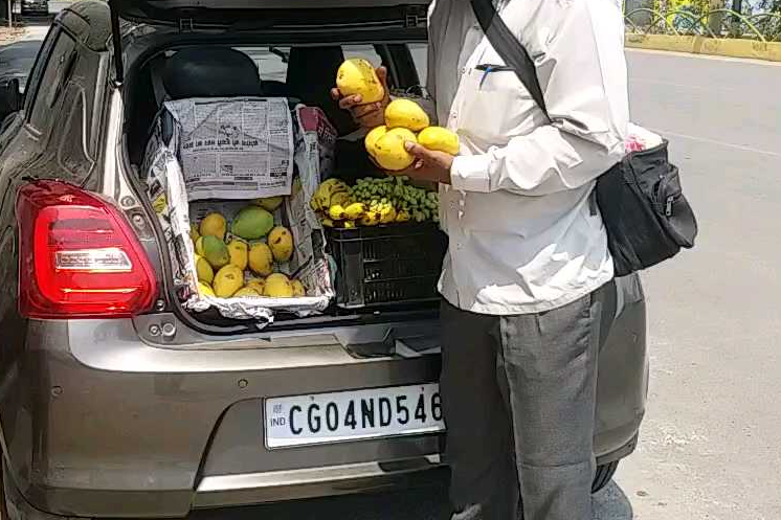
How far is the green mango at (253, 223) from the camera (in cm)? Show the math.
Edge pixels: (231, 223), (275, 223)
Physical span ≈ 13.4 cm
Span in the image = 275 − 231 = 44 px
Focal length ≈ 1070 px
Depth = focal length × physical span / span in the image = 1070 × 13.4 / 44 = 325.9 cm
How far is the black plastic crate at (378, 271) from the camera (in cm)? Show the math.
Edge pixels: (326, 247), (446, 247)
Physical span ≈ 31.6 cm
Span in the image = 446 − 326 = 120 px
Depth = focal length × physical span / span in the image = 1070 × 31.6 / 120 = 281.8 cm
